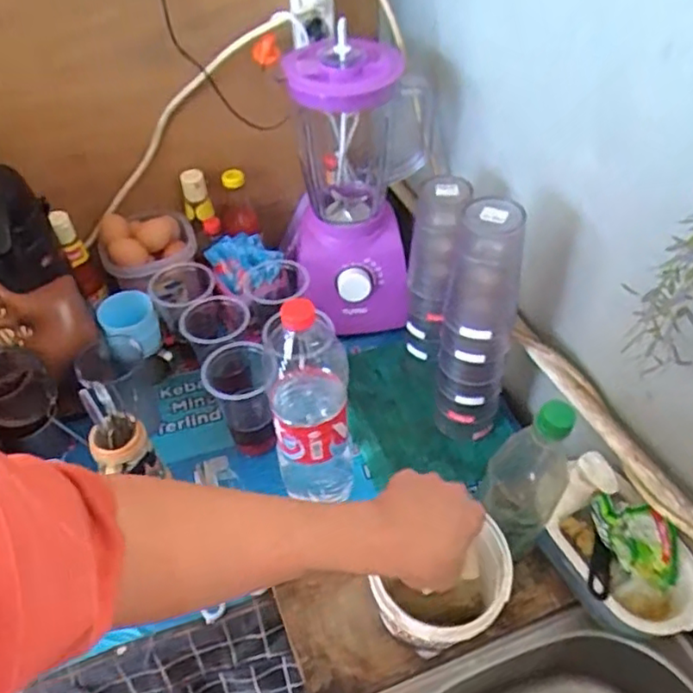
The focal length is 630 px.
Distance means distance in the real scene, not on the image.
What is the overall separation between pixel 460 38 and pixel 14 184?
0.560 meters

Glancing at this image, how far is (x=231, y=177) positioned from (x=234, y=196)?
39 millimetres

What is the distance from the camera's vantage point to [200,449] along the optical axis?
86.7 cm

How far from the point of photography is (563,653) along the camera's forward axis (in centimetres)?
77.9

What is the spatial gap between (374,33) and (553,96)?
297 mm

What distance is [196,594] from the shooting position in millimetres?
435

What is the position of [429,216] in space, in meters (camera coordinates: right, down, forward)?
(0.099, -0.155, 0.746)

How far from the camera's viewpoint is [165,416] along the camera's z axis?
0.896 metres

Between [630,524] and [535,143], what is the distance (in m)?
0.426

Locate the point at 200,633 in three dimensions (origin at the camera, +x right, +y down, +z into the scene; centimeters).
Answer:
(-16.2, 31.9, 69.4)

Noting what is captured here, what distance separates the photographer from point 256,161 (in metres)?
0.947

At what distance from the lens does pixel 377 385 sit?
0.917 m

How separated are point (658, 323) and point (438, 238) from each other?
28.7 cm

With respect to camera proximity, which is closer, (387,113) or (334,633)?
(334,633)

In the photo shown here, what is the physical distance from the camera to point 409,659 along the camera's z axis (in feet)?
2.158

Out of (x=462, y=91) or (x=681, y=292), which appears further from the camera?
(x=462, y=91)

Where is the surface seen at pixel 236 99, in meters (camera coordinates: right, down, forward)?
(-0.150, -0.337, 0.853)

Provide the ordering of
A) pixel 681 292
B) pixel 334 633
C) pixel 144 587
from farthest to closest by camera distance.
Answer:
pixel 334 633, pixel 681 292, pixel 144 587

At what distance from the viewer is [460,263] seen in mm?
657

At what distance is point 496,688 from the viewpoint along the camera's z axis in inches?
30.19

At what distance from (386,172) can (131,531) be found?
59.8 centimetres

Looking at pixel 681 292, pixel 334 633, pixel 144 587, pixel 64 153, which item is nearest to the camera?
pixel 144 587

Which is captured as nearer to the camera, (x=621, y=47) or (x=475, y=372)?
(x=621, y=47)
